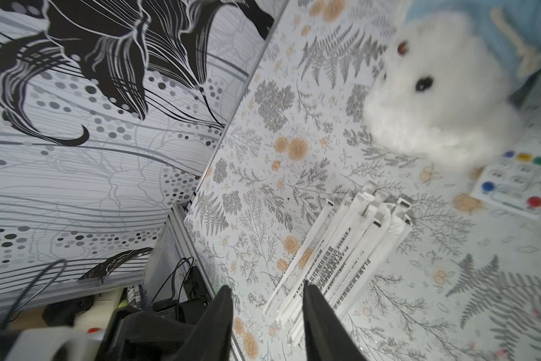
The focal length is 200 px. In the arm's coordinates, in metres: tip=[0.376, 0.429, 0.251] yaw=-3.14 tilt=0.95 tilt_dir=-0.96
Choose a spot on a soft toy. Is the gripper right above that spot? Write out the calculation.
Soft toy: at (440, 113)
Where the gripper would land: (375, 261)
Gap right in the picture ~ 0.084 m
Gap up in the picture ~ 0.124 m
Picture right, in the arm's axes = (cos(yaw), sin(yaw)) = (cos(-3.14), sin(-3.14)) = (-1.000, -0.002)
Picture up, in the arm's axes = (-sin(yaw), cos(yaw)) = (0.002, -1.000)
Move = gap right * picture right + gap up * picture up = 0.084 * (-1.000, -0.002) + 0.124 * (0.002, -1.000) = (-0.084, -0.124) m
Goal = tip + move = (0.376, 0.429) + (-0.084, -0.124) = (0.292, 0.305) m
Length of the move = sqrt((-0.084)**2 + (-0.124)**2) = 0.150 m
Lined up (within 0.02 m)? 0.150 >= 0.02, so no
